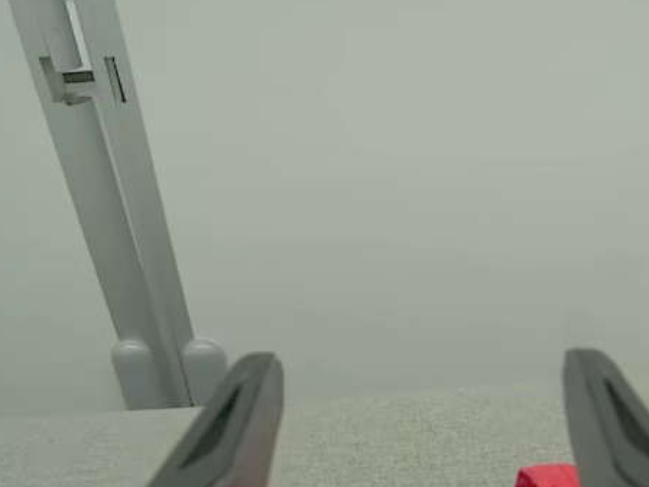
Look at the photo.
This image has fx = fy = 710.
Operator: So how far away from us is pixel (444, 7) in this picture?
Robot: 55 centimeters
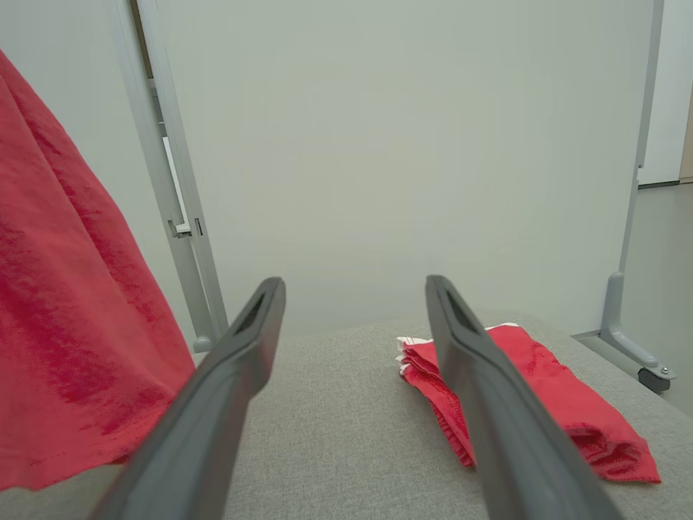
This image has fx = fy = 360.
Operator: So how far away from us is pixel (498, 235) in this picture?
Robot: 80 centimeters
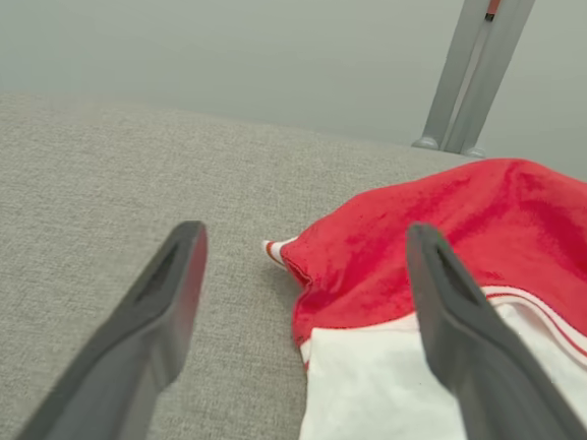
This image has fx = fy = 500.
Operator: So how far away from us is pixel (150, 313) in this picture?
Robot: 8 centimeters
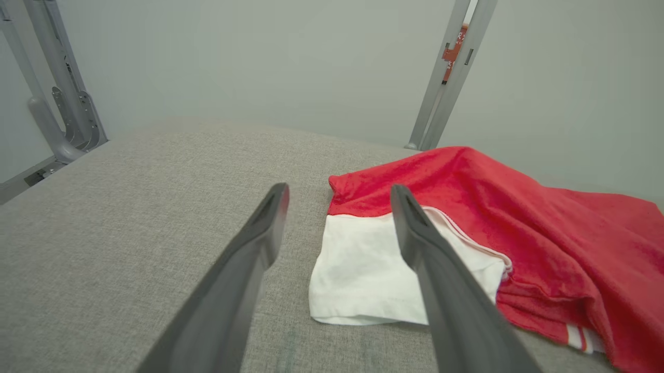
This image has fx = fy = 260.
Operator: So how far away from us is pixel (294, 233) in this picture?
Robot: 22 centimeters
